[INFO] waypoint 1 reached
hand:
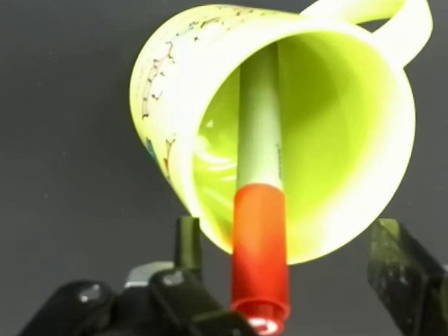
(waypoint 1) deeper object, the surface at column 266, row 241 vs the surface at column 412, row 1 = surface at column 412, row 1
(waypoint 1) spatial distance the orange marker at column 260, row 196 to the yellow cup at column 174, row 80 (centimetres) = 5.1
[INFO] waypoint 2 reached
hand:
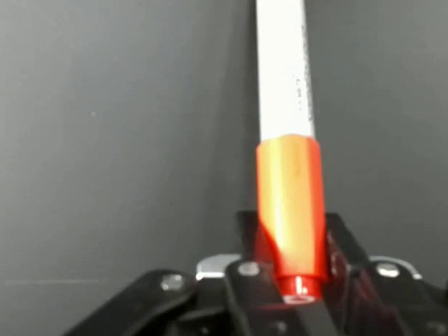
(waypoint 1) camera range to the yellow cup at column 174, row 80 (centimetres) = 18.8
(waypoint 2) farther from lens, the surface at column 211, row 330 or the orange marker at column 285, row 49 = orange marker at column 285, row 49
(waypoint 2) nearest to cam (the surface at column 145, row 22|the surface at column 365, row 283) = surface at column 365, row 283
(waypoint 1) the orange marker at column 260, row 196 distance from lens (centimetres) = 18.0
